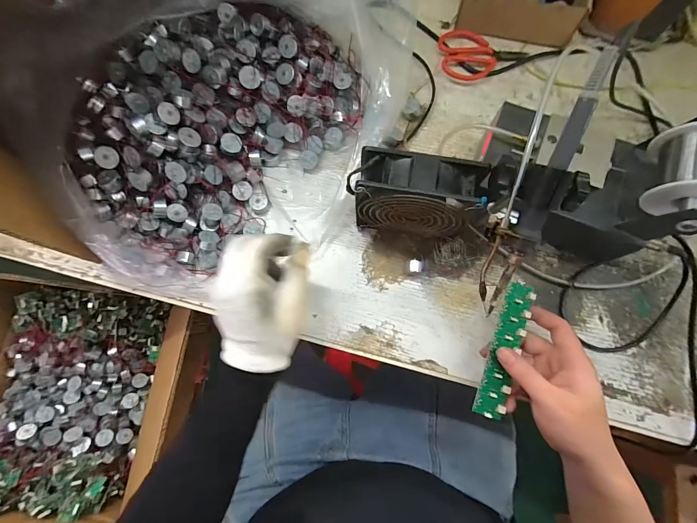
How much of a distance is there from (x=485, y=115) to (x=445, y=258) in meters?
0.21

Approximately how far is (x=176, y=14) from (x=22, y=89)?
0.20 metres

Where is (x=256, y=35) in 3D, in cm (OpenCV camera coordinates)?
(-11.5, -28.2, 39.2)

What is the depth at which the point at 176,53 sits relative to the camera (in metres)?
0.34

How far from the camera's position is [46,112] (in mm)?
372

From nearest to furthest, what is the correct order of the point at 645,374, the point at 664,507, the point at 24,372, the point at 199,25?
1. the point at 645,374
2. the point at 199,25
3. the point at 24,372
4. the point at 664,507

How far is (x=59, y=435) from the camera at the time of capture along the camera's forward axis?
49.3 centimetres

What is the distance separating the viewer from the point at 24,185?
32.2 centimetres

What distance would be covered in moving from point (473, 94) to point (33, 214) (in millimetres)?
537

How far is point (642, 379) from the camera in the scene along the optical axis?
1.133 ft

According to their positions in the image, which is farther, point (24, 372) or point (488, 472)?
point (24, 372)

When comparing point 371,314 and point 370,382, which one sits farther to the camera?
point 370,382

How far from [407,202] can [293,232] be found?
0.16m

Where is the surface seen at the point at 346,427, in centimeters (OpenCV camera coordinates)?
(-0.3, 25.1, 47.4)

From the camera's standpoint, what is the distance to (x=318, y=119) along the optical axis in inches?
16.13

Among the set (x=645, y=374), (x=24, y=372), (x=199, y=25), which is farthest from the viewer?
(x=24, y=372)

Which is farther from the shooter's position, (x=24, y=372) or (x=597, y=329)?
(x=24, y=372)

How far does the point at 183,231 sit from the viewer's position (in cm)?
37.6

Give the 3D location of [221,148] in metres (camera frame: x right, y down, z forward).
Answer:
(-0.153, -0.135, 0.377)

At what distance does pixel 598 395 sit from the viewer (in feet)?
0.92

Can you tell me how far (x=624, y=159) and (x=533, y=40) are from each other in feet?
0.79

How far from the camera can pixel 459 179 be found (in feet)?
0.97
